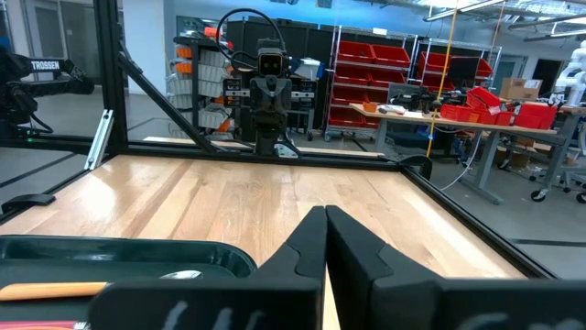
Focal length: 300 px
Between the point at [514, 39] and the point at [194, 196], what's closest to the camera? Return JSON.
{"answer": "point at [194, 196]"}
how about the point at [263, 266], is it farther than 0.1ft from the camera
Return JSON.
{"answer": true}
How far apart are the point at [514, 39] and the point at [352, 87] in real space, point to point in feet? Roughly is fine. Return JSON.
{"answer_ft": 11}
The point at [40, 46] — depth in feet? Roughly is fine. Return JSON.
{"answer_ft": 14}
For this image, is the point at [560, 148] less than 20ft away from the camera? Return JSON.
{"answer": true}
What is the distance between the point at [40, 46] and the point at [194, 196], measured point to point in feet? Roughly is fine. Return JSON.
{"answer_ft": 18}
